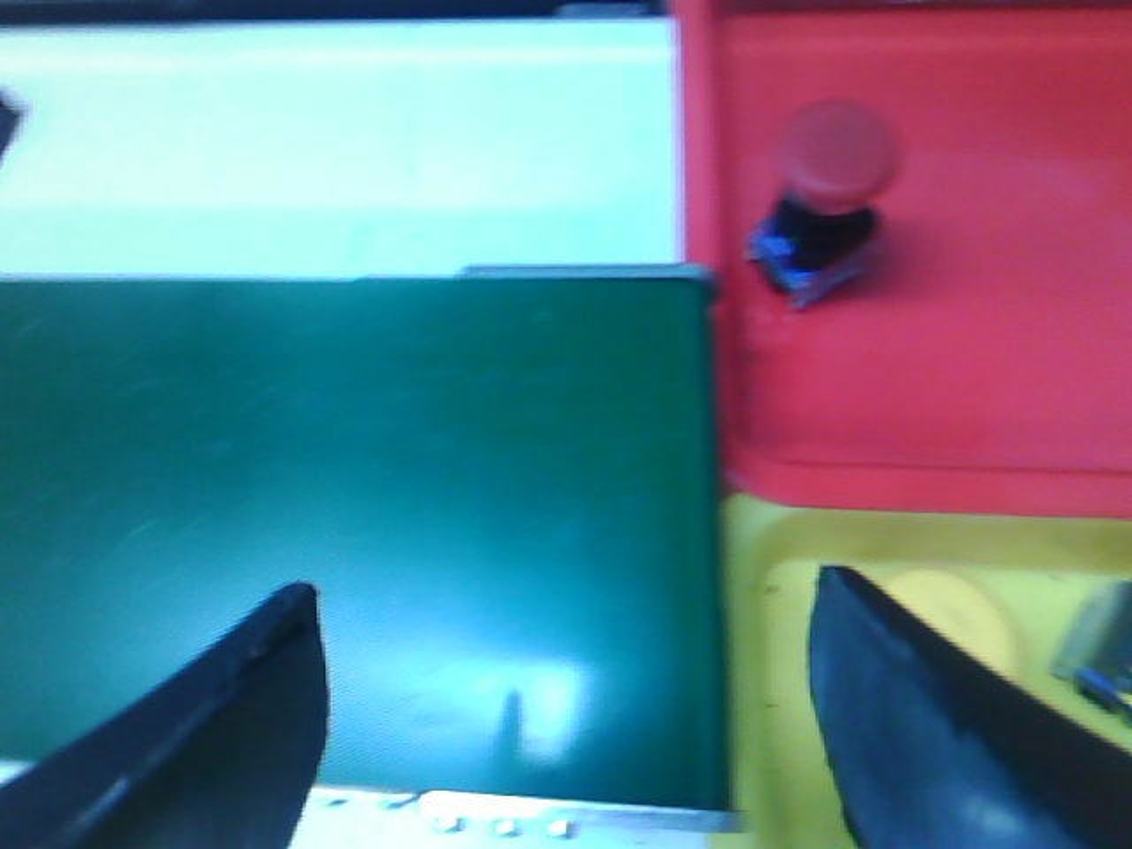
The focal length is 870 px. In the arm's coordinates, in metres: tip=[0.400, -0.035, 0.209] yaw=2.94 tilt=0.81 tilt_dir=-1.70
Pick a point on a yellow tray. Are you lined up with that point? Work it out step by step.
Yellow tray: pixel (1035, 565)
Where the gripper would land if lowered straight down: (621, 728)
Gap right in the picture ≈ 0.139 m
Gap up in the picture ≈ 0.054 m
Picture right, in the arm's axes = (cos(yaw), sin(yaw)) = (cos(2.94), sin(2.94)) = (-0.980, 0.200)
Picture up, in the arm's axes = (-sin(yaw), cos(yaw)) = (-0.200, -0.980)
Move = gap right * picture right + gap up * picture up = 0.139 * (-0.980, 0.200) + 0.054 * (-0.200, -0.980) = (-0.147, -0.025) m
Target = tip + move = (0.400, -0.035) + (-0.147, -0.025) = (0.253, -0.060) m
Length of the move = sqrt((-0.147)^2 + (-0.025)^2) = 0.149 m
Lined up (within 0.02 m)? 0.149 >= 0.02, so no
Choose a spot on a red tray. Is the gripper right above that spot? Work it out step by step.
Red tray: pixel (961, 379)
Where the gripper would land if lowered straight down: (621, 728)
Gap right in the picture ≈ 0.129 m
Gap up in the picture ≈ 0.124 m
Picture right, in the arm's axes = (cos(yaw), sin(yaw)) = (cos(2.94), sin(2.94)) = (-0.980, 0.200)
Picture up, in the arm's axes = (-sin(yaw), cos(yaw)) = (-0.200, -0.980)
Move = gap right * picture right + gap up * picture up = 0.129 * (-0.980, 0.200) + 0.124 * (-0.200, -0.980) = (-0.151, -0.096) m
Target = tip + move = (0.400, -0.035) + (-0.151, -0.096) = (0.249, -0.131) m
Length of the move = sqrt((-0.151)^2 + (-0.096)^2) = 0.179 m
Lined up (within 0.02 m)? 0.179 >= 0.02, so no
